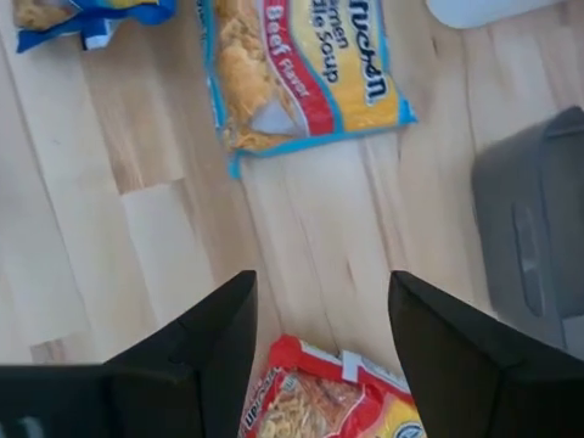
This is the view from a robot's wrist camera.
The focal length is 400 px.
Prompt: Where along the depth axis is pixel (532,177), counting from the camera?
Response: 18.6 cm

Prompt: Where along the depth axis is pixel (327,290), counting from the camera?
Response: 25.4 cm

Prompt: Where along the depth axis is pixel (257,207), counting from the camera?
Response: 25.3 cm

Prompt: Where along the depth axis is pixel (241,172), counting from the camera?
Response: 25.2 cm

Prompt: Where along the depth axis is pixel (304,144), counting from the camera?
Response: 23.9 cm

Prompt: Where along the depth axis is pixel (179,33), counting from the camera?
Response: 24.9 cm

